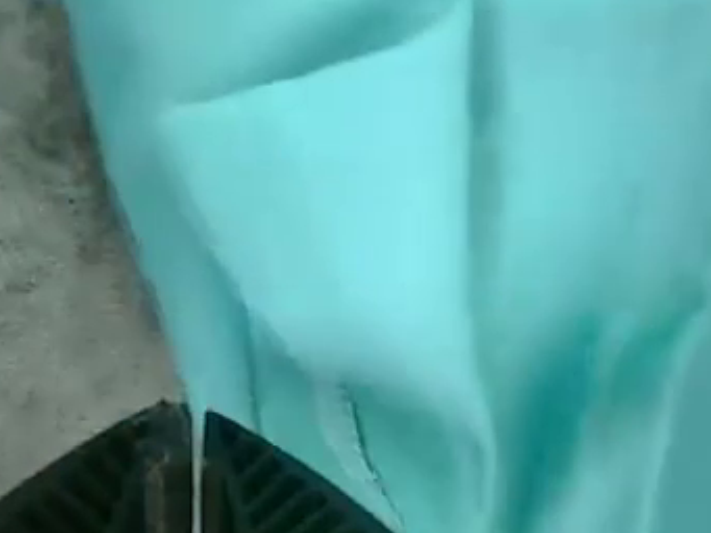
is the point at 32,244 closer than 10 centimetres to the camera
Nope
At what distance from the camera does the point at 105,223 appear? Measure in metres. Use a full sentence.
The estimated depth of the point at 105,223 from the camera is 0.150 metres.
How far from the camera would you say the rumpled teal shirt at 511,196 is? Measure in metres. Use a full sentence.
The range from the camera to the rumpled teal shirt at 511,196 is 0.145 metres.
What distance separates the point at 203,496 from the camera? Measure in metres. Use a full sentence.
Looking through the camera, the point at 203,496 is about 0.119 metres away.
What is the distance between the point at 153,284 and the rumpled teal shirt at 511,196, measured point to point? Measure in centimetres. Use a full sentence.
From the point at 153,284 to the rumpled teal shirt at 511,196 it is 5.8 centimetres.
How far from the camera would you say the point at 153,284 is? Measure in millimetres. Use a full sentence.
The z-distance from the camera to the point at 153,284 is 149 millimetres.
